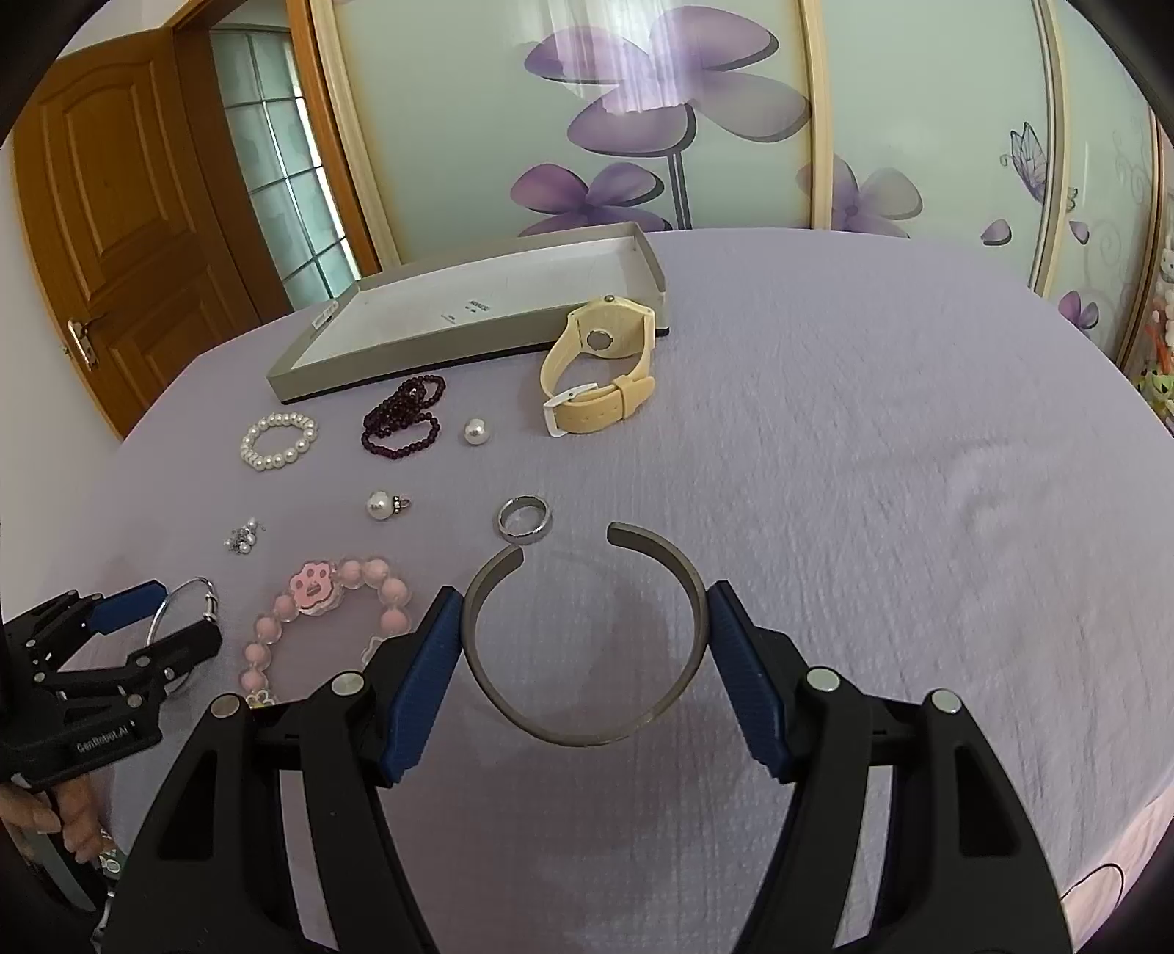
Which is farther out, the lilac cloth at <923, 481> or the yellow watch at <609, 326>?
The yellow watch.
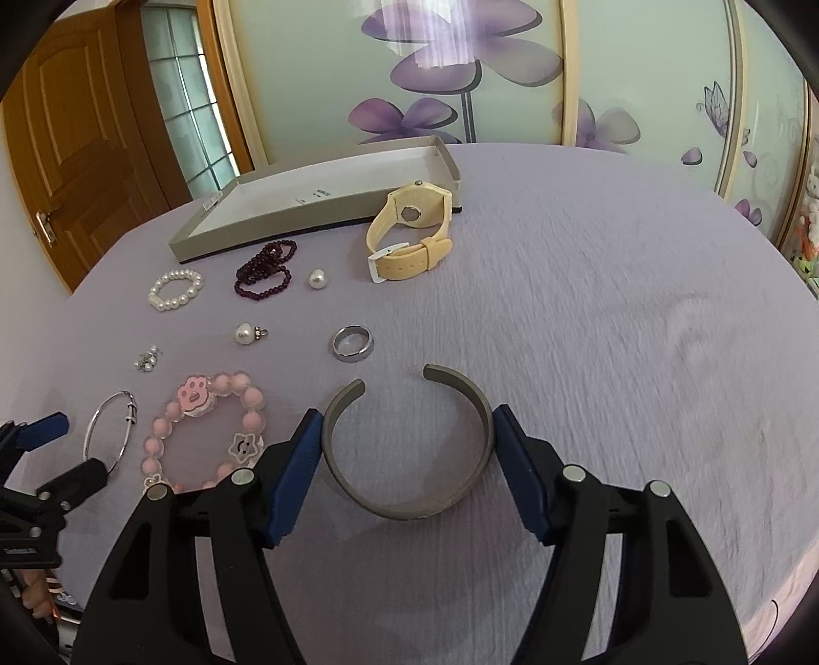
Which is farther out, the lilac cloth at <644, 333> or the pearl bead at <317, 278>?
The pearl bead.
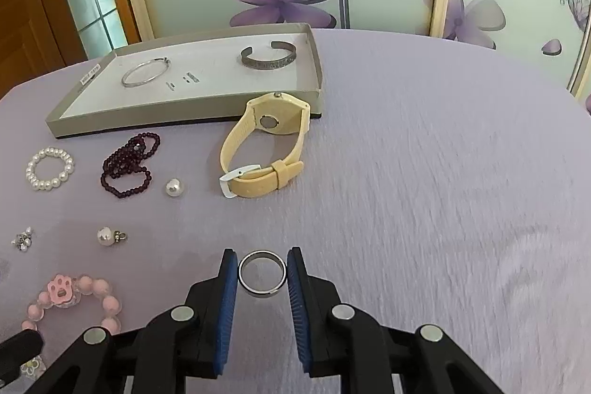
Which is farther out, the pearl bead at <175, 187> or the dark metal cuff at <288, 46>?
The dark metal cuff.
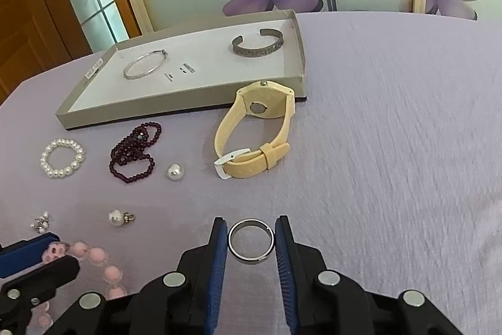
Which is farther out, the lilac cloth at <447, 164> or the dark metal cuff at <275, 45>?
The dark metal cuff.
